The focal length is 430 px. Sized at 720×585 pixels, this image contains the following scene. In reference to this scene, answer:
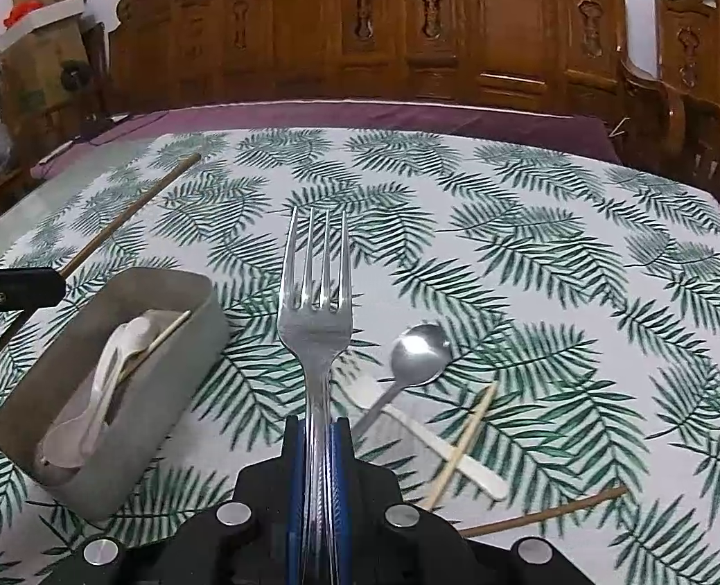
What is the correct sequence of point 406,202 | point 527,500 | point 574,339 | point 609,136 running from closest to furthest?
point 527,500 → point 574,339 → point 406,202 → point 609,136

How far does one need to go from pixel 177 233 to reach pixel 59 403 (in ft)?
0.886

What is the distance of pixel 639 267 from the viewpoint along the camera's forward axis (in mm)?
386

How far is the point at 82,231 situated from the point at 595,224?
0.712 meters

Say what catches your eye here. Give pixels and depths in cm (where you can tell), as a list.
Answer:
- white flat utensil [448, 448]: 25.2 cm
- metal fork [316, 330]: 14.7 cm
- grey metal tray [181, 310]
- leaf-print tablecloth [562, 275]: 38.3 cm

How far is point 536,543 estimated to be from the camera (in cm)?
6.8

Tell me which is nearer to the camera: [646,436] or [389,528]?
[389,528]

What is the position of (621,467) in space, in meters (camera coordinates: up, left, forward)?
(-0.112, -0.180, 0.232)

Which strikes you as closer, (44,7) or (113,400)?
(113,400)

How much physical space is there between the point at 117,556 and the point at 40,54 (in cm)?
220.0

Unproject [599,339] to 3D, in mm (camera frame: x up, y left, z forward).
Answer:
(-35, -203, 318)

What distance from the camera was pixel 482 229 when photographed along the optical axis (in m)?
0.450

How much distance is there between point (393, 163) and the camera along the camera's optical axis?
0.596 metres

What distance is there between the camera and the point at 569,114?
1065mm

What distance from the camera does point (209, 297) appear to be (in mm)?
311

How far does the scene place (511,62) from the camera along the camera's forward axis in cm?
107.4

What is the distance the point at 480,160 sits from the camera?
589 millimetres

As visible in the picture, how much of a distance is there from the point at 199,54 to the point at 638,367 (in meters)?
1.747
